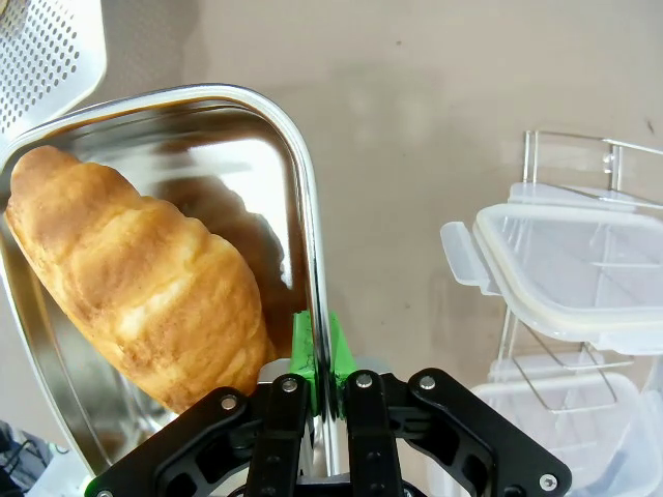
Quick sanity check: the spot at x=432, y=267 more than 22 in out from the camera? True or false? false
Find the distance between the spot at x=553, y=194 and the camera. [inches] Just the number. 11
So how far away from us is the spot at x=395, y=61 in this picture in inches? Just the number. 10
Tell me how far into the scene the spot at x=439, y=28 sits, measured from the camera. [inches] Just the number. 10
